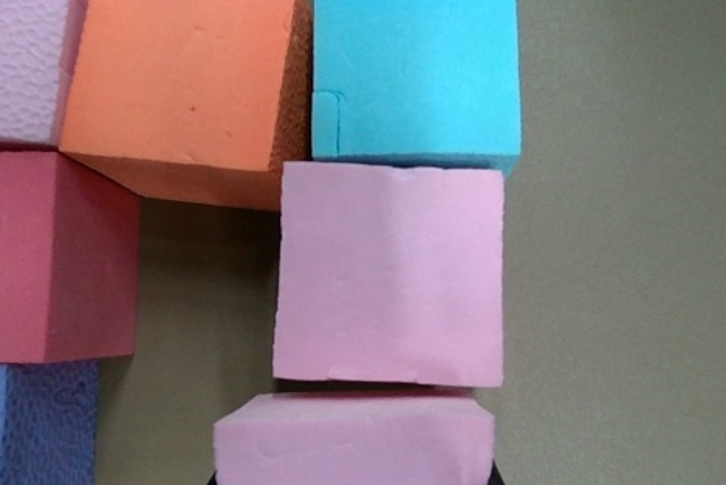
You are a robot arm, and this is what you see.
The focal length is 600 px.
Where would you grab the orange block at <188, 106>, its right or left side, to pull it in toward the middle of the image? right
To swap the pink block at <390, 261> and the orange block at <188, 106>, which way should someone at the camera slide the pink block at <390, 261>, left or right? left
